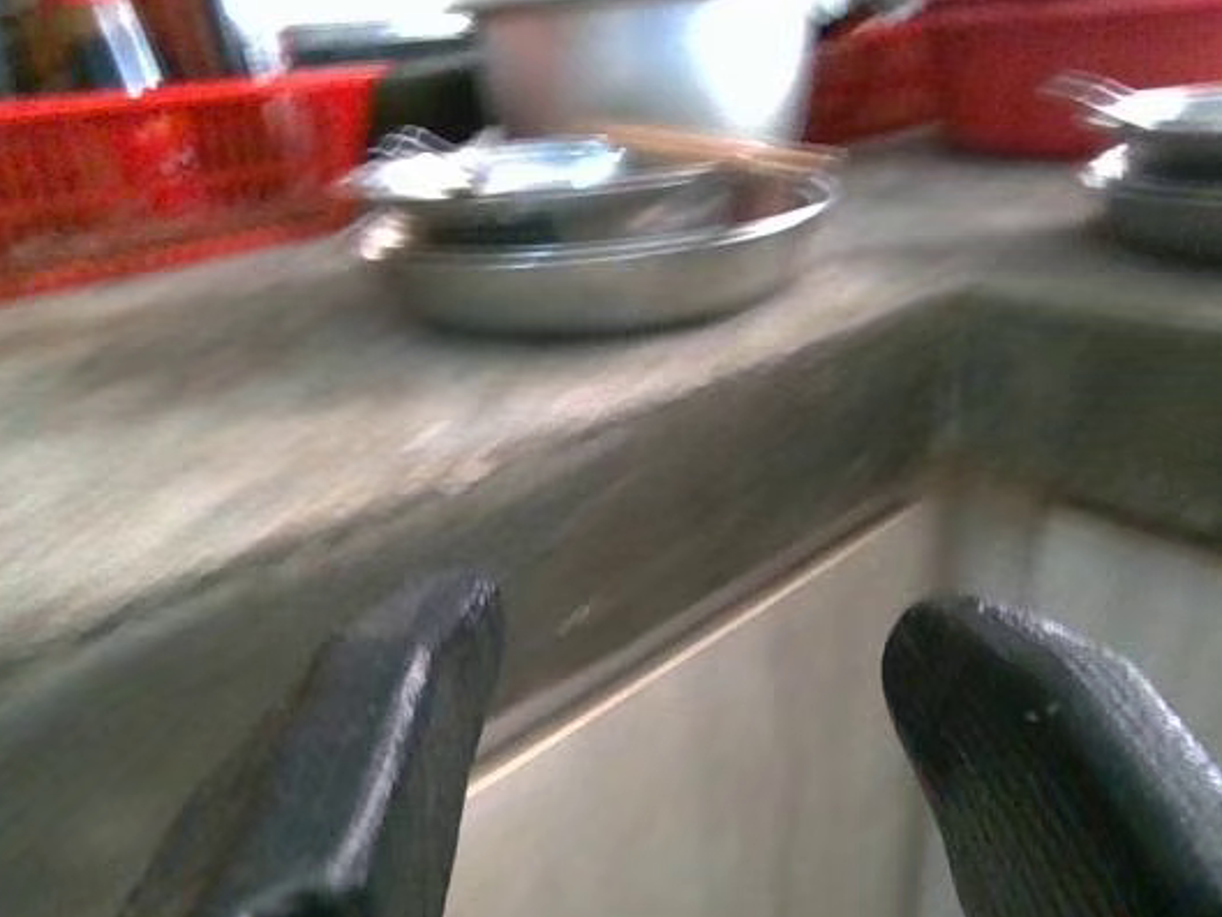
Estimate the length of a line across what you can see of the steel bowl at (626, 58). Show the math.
Real size ≈ 19.2 cm
Edge pixels: (483, 58), (809, 58)
Apparent size = 809 - 483 = 326 px
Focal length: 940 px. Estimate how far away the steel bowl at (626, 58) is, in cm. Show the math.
Depth = focal length · real size / apparent size = 940 · 19.2 / 326 = 55.4 cm
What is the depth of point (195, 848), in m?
0.061
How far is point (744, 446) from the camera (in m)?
0.306
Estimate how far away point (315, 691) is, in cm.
7.2
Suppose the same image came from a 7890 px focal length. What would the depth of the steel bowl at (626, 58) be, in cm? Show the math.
Depth = focal length · real size / apparent size = 7890 · 19.2 / 326 = 464.7 cm
